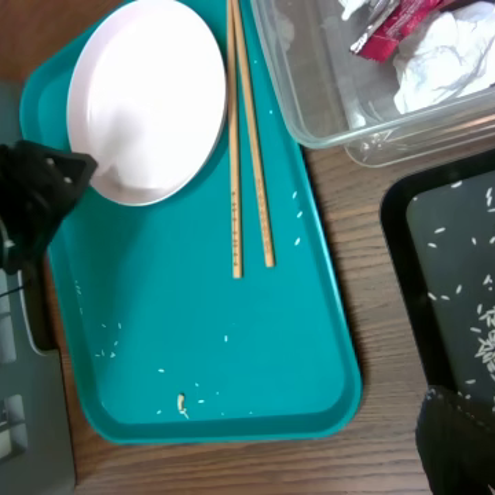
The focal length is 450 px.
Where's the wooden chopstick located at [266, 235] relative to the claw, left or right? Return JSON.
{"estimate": "right"}
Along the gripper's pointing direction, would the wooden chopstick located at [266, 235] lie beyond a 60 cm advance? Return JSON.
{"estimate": false}
